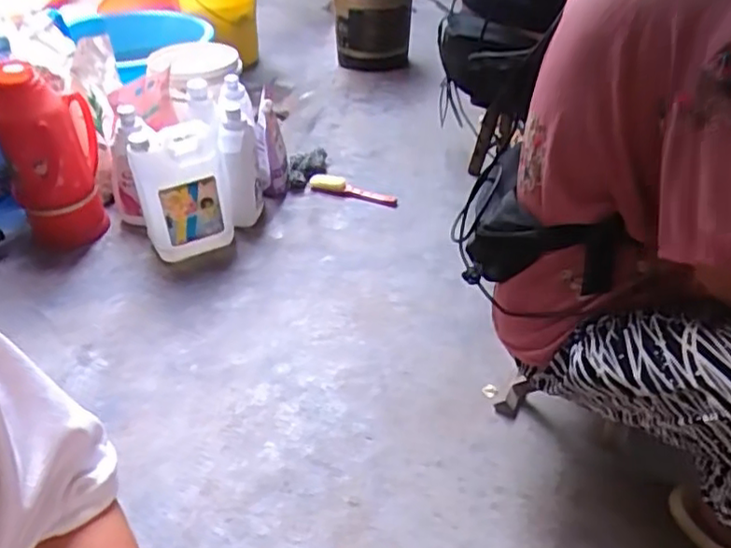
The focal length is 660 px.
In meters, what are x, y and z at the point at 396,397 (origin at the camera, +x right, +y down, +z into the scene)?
(0.052, 0.210, 1.113)

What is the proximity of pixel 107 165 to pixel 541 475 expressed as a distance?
120.6 centimetres

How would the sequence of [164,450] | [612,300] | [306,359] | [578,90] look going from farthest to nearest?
[306,359] > [164,450] > [612,300] > [578,90]

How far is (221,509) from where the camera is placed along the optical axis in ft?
3.076

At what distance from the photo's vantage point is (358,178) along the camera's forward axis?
1.749 metres

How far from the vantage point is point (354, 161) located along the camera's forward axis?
6.550 ft

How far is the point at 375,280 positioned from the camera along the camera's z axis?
140.2 cm

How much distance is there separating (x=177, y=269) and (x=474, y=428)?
2.570 ft

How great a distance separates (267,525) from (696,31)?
30.72 inches

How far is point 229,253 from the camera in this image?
4.953 ft

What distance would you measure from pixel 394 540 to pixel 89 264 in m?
0.904

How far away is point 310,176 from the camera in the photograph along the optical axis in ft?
5.756

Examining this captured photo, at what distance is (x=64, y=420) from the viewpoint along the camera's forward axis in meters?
0.297

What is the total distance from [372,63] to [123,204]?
124.7 centimetres

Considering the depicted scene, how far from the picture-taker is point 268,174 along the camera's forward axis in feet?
5.461

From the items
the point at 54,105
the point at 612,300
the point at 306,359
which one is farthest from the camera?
the point at 54,105

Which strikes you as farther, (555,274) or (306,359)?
(306,359)

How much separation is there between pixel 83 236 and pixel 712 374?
134.6 cm

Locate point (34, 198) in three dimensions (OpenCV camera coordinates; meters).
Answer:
(-0.717, -0.163, 1.423)

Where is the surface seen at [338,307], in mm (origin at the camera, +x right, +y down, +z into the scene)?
(-55, 69, 1340)

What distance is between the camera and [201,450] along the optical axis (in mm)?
1026

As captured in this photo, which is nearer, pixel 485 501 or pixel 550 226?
pixel 550 226
